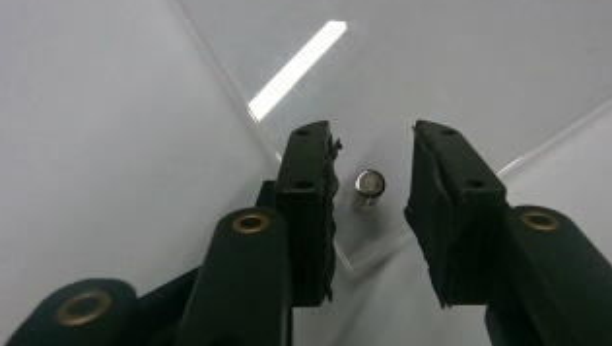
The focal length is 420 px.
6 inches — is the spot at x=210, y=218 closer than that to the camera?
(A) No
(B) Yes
(B) Yes
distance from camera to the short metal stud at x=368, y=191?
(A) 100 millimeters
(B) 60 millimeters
(A) 100 millimeters
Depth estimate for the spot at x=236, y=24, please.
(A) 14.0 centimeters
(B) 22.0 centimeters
(A) 14.0 centimeters
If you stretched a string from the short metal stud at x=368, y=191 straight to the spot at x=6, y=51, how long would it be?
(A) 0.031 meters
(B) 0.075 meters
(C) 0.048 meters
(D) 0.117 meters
(D) 0.117 meters
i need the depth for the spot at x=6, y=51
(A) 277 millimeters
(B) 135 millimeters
(B) 135 millimeters
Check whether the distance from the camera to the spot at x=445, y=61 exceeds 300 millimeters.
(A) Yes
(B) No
(B) No
